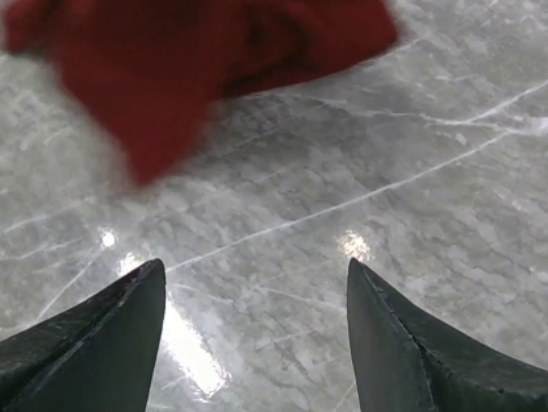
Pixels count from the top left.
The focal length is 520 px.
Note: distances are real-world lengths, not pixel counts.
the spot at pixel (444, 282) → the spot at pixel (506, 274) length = 3.8 cm
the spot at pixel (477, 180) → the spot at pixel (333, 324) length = 13.6 cm
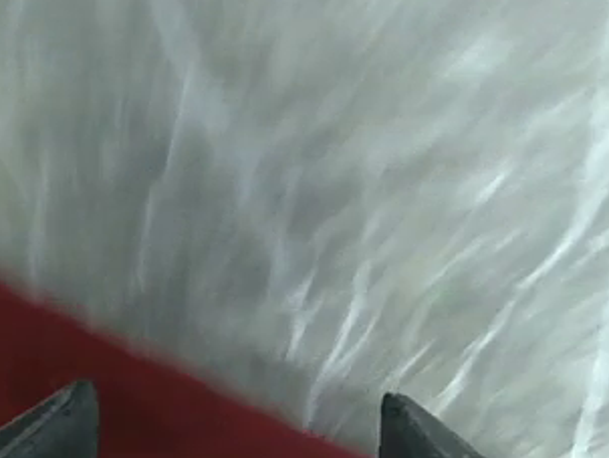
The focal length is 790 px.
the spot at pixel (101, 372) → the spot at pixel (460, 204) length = 10.8 cm
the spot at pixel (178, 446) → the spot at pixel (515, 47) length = 14.0 cm
